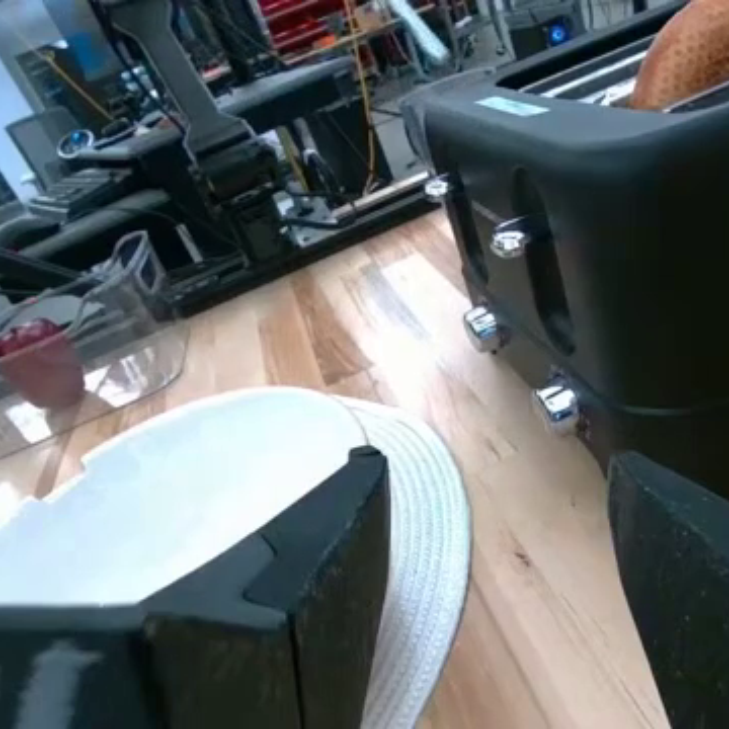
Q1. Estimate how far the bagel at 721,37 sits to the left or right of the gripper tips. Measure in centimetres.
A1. Something like 11.3 centimetres right.

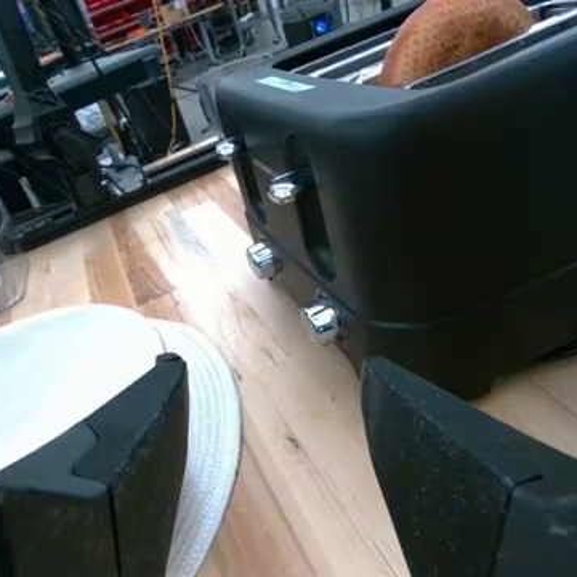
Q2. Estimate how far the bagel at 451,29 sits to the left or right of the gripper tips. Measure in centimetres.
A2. Something like 11.3 centimetres right.

